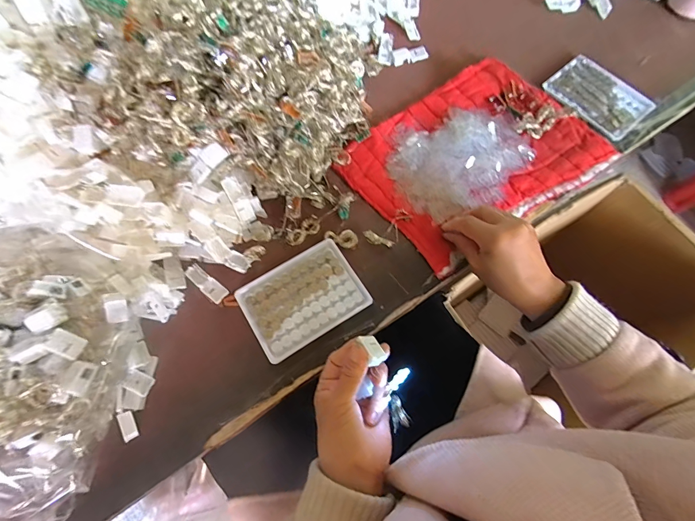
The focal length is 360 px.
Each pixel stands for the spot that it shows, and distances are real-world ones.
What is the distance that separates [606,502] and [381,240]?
0.975 ft

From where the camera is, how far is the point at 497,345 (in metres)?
0.61

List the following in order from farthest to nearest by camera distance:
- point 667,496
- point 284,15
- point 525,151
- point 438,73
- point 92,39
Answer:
point 438,73 > point 525,151 > point 284,15 > point 92,39 > point 667,496

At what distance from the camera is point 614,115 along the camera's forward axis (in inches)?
19.86

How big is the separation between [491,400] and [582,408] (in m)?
0.12

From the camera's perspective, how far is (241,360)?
392 mm

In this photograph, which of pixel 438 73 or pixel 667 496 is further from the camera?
pixel 438 73

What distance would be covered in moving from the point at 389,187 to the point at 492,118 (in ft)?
0.59

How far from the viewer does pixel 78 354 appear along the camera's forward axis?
0.32 meters

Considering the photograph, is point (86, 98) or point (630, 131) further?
point (630, 131)

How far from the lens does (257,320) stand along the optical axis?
400 mm

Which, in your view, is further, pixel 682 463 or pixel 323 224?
pixel 323 224

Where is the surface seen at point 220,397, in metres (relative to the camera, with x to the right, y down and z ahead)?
(-0.134, 0.145, 0.382)

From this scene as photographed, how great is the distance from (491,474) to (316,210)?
323 mm

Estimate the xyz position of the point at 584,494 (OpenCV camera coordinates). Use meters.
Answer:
(0.138, 0.136, 0.210)

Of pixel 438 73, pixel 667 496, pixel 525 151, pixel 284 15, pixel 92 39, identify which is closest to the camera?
pixel 667 496

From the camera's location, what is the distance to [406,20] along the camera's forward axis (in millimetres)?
571

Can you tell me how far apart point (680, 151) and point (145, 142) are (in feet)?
6.28

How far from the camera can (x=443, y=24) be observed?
1.977ft

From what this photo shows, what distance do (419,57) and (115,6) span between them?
39.5cm

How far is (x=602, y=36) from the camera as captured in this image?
58.6cm

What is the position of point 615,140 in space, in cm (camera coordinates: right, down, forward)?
(36.5, -16.3, 49.3)

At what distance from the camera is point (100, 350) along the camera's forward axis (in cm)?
33.7
